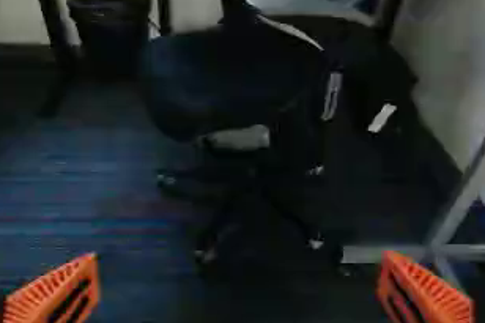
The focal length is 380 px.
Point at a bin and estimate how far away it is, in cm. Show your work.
Pixel: (111, 22)
Edges: (79, 33), (148, 33)
Apparent size = 148 − 79 = 69 px
Real size ≈ 32.5 cm
Depth = focal length × real size ÷ apparent size = 380 × 32.5 ÷ 69 = 179.0 cm
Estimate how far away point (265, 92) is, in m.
0.90
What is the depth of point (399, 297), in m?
0.16
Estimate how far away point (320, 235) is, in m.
1.20
